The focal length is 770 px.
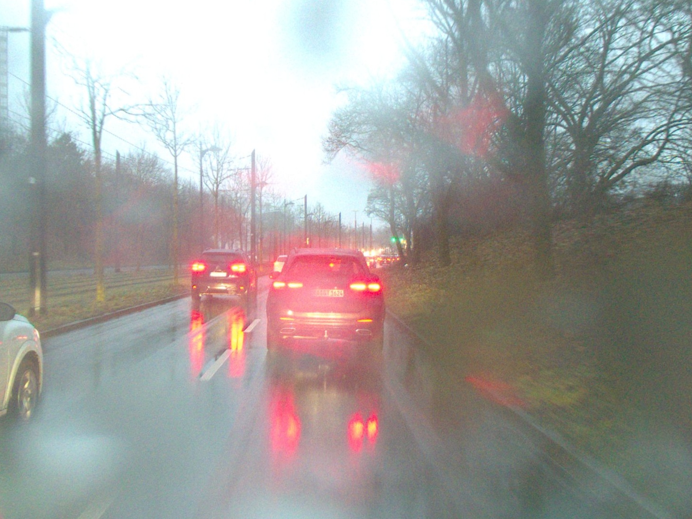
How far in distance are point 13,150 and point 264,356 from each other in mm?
33208

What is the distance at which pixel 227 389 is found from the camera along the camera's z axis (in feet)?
35.5

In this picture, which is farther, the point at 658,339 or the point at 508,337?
the point at 508,337

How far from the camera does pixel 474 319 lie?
14.3 metres

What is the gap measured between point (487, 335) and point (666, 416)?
580 centimetres

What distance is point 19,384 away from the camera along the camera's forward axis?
6100 mm

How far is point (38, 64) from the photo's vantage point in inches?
611

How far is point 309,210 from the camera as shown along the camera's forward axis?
11.2m

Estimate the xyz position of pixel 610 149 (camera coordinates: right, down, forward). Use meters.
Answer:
(7.13, -2.84, 20.98)

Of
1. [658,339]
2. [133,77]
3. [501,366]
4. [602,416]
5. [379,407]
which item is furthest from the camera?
[133,77]

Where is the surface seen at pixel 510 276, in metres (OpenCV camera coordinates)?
(3.58, 0.36, 16.89)

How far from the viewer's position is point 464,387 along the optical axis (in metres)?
9.50

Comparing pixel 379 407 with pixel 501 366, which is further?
pixel 379 407

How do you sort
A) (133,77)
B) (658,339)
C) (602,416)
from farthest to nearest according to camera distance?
1. (133,77)
2. (658,339)
3. (602,416)

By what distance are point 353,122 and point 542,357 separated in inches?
1027

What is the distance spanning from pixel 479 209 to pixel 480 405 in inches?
998

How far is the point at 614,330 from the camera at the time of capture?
10.0m

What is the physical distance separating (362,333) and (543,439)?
4.78 meters

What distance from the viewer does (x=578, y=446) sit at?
6.08 metres

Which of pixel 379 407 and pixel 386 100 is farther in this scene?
pixel 386 100

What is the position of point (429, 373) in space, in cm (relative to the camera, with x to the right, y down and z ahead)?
(117, 153, 1094)

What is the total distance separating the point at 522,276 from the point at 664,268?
5.19m

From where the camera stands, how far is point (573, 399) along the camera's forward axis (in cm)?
719
